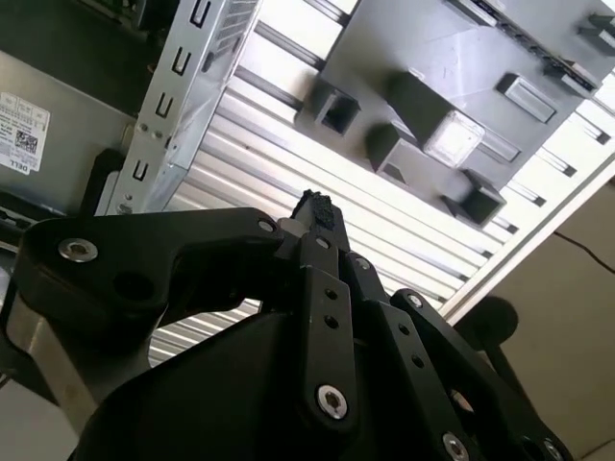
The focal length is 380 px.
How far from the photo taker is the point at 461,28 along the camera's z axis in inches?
11.99

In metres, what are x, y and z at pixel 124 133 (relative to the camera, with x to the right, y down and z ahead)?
(-0.095, -0.050, 0.198)

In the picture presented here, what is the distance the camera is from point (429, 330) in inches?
4.11

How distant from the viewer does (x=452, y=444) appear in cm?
6.4

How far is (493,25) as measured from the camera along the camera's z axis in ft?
0.95

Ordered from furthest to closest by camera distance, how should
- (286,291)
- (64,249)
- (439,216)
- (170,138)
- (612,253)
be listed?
(612,253), (439,216), (170,138), (286,291), (64,249)

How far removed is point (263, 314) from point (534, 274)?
1694 millimetres

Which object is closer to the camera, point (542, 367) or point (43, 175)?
point (43, 175)

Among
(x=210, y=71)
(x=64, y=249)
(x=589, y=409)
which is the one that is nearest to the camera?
(x=64, y=249)

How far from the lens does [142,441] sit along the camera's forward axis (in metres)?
0.05

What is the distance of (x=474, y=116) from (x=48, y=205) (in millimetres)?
339

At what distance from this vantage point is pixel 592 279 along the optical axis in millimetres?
1527

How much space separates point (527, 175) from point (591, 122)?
7.0 centimetres

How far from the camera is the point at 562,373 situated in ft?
6.07

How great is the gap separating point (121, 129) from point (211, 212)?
129 millimetres

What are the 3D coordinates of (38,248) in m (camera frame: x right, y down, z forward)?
(-0.047, 0.003, 0.066)

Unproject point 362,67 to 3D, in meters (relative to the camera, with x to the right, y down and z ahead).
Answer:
(0.048, -0.138, 0.321)

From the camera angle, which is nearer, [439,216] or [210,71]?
[210,71]

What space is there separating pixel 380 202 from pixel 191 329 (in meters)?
0.29

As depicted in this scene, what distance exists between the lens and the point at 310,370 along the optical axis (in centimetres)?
6.6

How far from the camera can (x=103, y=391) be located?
0.199ft

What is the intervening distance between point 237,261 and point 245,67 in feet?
0.89

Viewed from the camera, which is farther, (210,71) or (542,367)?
(542,367)
